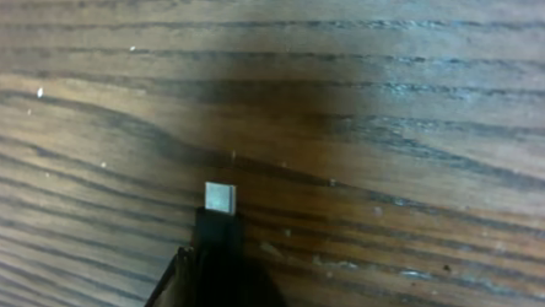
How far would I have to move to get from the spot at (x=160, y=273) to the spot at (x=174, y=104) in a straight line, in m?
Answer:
0.044 m
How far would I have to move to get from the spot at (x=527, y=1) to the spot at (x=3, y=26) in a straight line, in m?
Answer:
0.127 m
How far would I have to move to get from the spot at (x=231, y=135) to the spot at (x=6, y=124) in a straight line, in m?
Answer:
0.063 m
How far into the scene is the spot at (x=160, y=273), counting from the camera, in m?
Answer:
0.102 m
